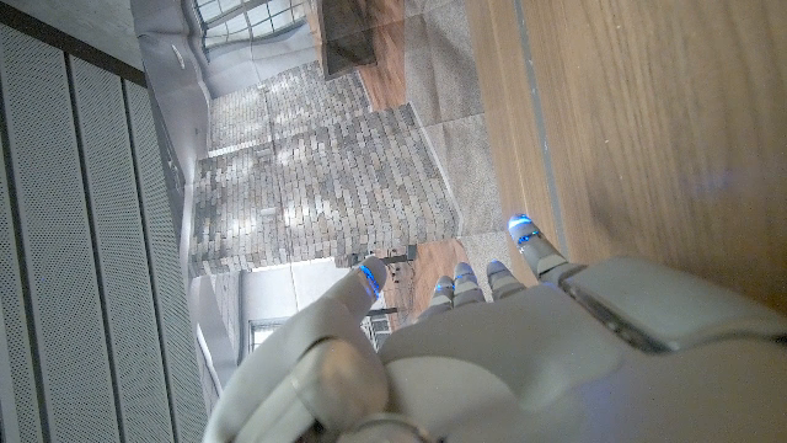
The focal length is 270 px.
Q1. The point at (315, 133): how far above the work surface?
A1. About 0.363 m.

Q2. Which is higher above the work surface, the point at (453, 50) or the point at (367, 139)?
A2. The point at (367, 139).

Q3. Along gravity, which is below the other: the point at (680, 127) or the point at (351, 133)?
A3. The point at (680, 127).

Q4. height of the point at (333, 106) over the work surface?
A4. About 0.305 m.

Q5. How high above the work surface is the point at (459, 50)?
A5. About 0.021 m.

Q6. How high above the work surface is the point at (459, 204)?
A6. About 0.071 m.

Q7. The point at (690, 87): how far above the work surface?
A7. About 0.000 m.

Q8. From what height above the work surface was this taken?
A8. About 0.095 m.

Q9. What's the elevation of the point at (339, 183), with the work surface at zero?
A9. About 0.325 m.

